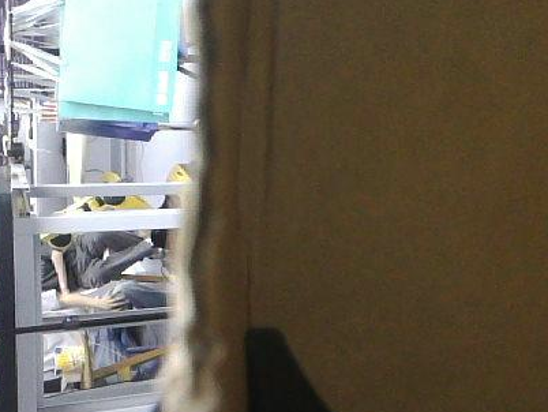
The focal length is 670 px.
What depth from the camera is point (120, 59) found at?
5.499 ft

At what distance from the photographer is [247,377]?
0.327ft

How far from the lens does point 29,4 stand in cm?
166.2

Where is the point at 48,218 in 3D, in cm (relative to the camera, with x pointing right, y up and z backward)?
(-52.0, -3.0, -153.3)

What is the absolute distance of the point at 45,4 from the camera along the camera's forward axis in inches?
65.40

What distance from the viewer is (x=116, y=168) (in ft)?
11.816

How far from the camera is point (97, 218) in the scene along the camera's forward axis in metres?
1.578

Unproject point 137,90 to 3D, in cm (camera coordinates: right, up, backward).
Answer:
(-34.9, 29.4, -170.2)

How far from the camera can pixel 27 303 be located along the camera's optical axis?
1.542 metres

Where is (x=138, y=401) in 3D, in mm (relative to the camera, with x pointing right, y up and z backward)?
(-345, -498, -1705)

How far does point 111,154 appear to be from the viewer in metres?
3.576

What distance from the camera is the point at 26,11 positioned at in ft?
5.509
